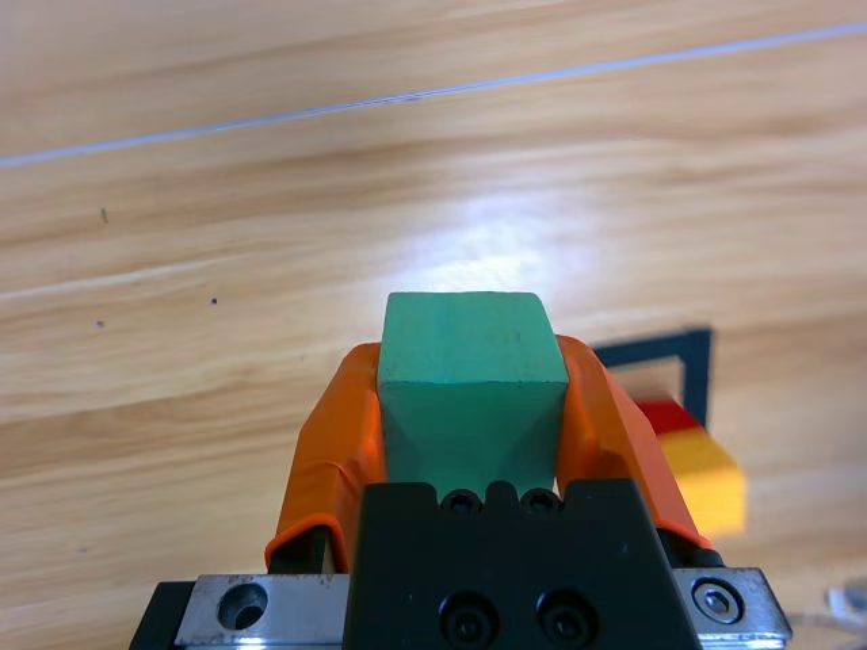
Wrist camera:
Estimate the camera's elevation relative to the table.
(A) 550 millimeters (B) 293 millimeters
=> B
